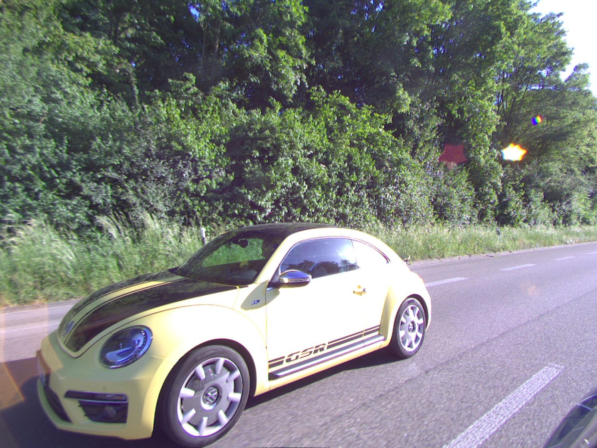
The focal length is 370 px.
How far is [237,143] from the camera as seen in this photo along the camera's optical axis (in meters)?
14.5

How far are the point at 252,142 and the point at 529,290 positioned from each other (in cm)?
923

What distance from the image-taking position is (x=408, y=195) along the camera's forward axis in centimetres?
1796

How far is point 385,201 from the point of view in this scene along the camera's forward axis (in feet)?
55.6

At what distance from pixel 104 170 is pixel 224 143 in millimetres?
4748

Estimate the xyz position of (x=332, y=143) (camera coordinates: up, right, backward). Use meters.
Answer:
(3.08, 1.33, -14.67)

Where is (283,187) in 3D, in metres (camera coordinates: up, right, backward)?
(1.24, -0.53, -13.04)

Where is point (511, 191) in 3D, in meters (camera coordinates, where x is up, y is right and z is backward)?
(2.39, 16.19, -28.54)

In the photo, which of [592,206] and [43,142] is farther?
[592,206]

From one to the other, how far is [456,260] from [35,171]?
14269mm

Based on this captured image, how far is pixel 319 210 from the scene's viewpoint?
558 inches

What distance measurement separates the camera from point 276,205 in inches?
522

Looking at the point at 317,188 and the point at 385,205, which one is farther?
the point at 385,205

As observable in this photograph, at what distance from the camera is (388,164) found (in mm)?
17486

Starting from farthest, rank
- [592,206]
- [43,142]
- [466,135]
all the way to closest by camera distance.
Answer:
1. [592,206]
2. [466,135]
3. [43,142]

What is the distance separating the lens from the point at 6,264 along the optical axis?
658 cm

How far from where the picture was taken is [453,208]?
22.4 m

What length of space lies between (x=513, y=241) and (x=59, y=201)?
74.3 ft

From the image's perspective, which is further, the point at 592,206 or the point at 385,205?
the point at 592,206

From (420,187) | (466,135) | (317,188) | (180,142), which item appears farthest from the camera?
(466,135)

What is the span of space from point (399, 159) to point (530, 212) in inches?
702

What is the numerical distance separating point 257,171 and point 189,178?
244 centimetres

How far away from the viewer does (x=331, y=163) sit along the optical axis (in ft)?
49.5
